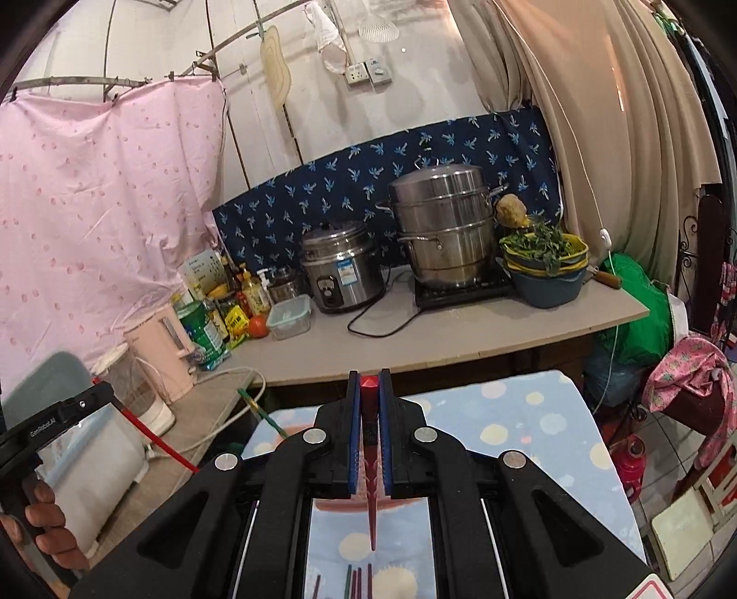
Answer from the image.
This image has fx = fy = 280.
[request] Give me the range from the camera to the spot at pixel column 400, row 249.
[reply] I'd estimate 114.5cm.
[request] Distance of the spot at pixel column 568, row 272 relative to the spot at pixel column 275, row 137?
[reply] Looks like 120.8cm.
[request] Depth reading at the spot at pixel column 568, row 272?
[reply] Looks like 54.5cm.
[request] distance the spot at pixel column 159, row 431 and the spot at pixel column 377, row 313
[reply] Straight line: 70.2cm.
[request] Distance of the spot at pixel column 600, row 203 from the lens?
[reply] Approximately 69.3cm.
[request] Identify whichever of the spot at pixel column 275, row 137 and the spot at pixel column 159, row 431 lies farther from the camera.
[reply] The farther one is the spot at pixel column 275, row 137.
[request] What is the direct line distance between the spot at pixel column 428, row 206 and the spot at pixel column 600, row 203?
[reply] Straight line: 65.8cm.
